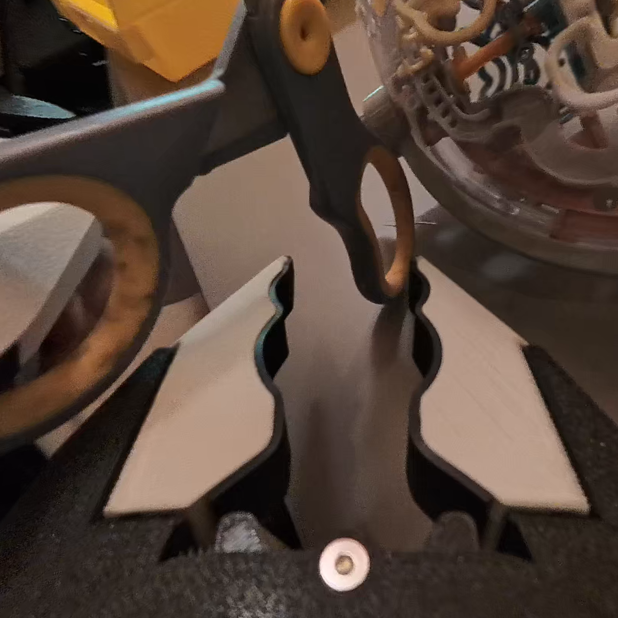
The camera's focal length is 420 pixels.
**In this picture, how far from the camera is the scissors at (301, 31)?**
Approximately 8.3 centimetres

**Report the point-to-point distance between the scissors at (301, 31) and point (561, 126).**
Approximately 6.9 centimetres

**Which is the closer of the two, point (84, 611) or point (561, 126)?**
Point (84, 611)

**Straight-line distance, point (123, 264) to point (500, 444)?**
Approximately 7.7 centimetres

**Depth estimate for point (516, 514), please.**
Approximately 5.9 centimetres

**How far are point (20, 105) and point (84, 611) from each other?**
Approximately 15.6 centimetres

